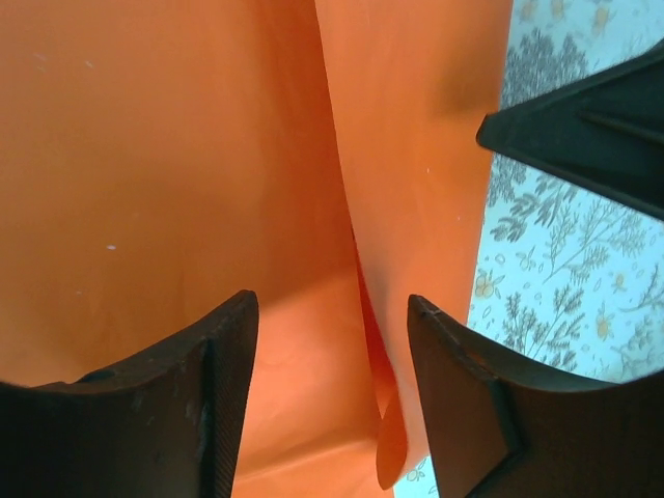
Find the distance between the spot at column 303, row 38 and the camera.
181 mm
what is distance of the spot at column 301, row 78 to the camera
183 mm
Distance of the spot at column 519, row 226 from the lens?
276 mm
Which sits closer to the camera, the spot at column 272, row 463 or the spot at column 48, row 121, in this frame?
the spot at column 48, row 121
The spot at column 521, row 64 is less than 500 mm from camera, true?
yes
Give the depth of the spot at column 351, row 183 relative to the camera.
199 mm
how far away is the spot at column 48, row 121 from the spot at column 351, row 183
128 mm
